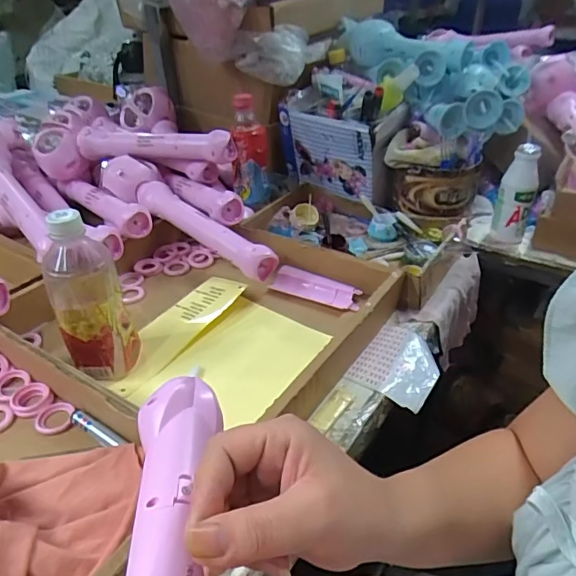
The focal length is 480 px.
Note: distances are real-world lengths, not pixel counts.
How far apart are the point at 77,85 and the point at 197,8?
33.54 inches

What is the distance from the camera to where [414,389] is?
0.52 meters

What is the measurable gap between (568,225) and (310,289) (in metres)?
0.38

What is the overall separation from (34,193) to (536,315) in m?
0.92

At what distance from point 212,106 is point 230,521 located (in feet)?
2.67

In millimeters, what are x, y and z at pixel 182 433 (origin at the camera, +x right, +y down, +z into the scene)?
(-59, 81, 270)

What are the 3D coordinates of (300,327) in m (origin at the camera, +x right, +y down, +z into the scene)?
(0.015, 0.049, 0.591)

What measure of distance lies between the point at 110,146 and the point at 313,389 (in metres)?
0.54

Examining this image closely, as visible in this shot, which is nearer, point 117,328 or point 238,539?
point 238,539

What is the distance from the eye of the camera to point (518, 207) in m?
0.72

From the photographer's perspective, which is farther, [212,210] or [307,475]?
[212,210]

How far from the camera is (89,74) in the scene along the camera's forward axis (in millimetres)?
1428

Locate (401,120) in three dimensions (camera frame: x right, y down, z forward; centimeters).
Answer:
(17.9, -26.4, 76.4)

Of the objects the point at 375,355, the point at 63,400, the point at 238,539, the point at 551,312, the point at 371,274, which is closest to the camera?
the point at 238,539

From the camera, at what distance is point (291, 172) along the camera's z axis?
2.871 feet

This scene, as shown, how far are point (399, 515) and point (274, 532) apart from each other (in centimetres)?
7.6

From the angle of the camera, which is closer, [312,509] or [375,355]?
[312,509]

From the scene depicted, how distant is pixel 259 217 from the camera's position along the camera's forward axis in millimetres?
761

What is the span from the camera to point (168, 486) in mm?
241

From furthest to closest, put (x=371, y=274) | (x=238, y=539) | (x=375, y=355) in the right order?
(x=371, y=274), (x=375, y=355), (x=238, y=539)

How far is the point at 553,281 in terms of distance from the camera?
29.65 inches

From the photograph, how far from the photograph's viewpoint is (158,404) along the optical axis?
0.931ft

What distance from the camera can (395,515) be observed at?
24.0 cm
